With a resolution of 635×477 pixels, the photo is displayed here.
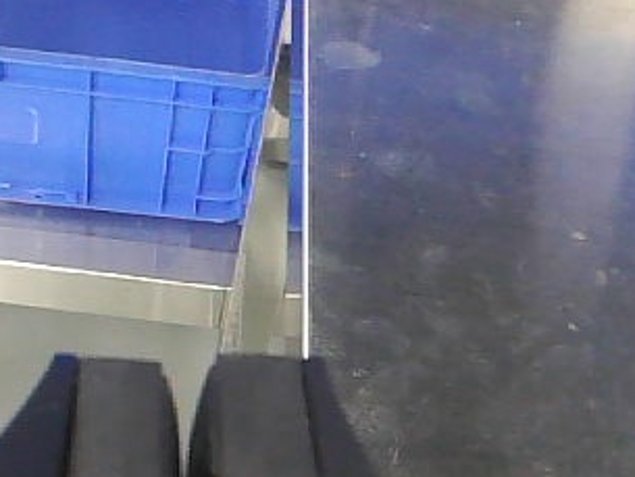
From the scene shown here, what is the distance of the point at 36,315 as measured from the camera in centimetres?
121.2

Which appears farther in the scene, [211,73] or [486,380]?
[211,73]

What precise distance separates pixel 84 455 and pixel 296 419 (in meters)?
0.020

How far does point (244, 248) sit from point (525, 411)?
17.63 inches

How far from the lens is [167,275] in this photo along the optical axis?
808mm

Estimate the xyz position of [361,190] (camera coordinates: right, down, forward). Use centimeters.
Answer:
(1.6, -1.7, 37.5)

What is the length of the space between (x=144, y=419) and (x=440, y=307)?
255mm

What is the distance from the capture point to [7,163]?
797 millimetres

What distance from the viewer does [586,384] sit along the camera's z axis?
0.341 meters

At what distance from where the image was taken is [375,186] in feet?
1.237

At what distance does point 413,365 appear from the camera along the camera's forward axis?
1.097 feet

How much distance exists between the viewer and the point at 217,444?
0.096 meters

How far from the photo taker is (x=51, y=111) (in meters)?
0.758

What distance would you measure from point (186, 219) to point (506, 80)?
46.4 centimetres

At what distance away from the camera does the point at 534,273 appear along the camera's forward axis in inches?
14.38

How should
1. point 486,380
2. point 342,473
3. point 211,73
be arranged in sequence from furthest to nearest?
point 211,73 → point 486,380 → point 342,473

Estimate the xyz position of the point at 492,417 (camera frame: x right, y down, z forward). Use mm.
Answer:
(53, 55, 332)

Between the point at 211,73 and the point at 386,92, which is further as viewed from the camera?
the point at 211,73

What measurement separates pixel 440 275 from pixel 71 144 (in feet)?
1.618

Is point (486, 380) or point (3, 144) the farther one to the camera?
point (3, 144)

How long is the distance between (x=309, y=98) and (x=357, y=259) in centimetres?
7.8

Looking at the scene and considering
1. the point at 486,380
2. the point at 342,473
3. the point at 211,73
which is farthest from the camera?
the point at 211,73

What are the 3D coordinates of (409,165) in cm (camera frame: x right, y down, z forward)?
(3.3, -2.7, 38.7)
